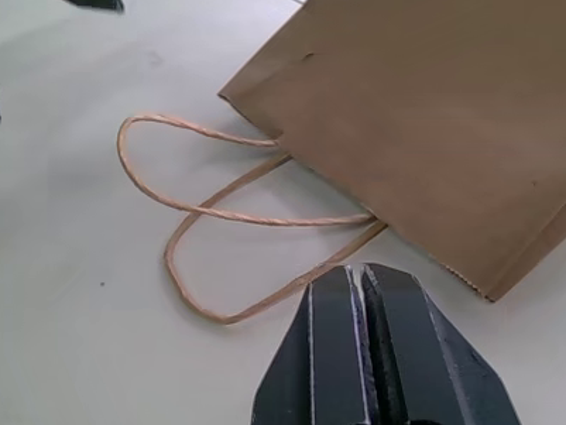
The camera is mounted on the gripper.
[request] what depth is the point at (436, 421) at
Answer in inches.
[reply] 2.3in.
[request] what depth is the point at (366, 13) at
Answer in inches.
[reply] 12.0in.
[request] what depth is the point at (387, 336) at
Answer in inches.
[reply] 2.8in.
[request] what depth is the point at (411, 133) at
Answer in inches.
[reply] 10.3in.
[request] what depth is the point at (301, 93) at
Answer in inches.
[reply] 12.1in.
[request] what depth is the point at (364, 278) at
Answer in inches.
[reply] 3.4in.
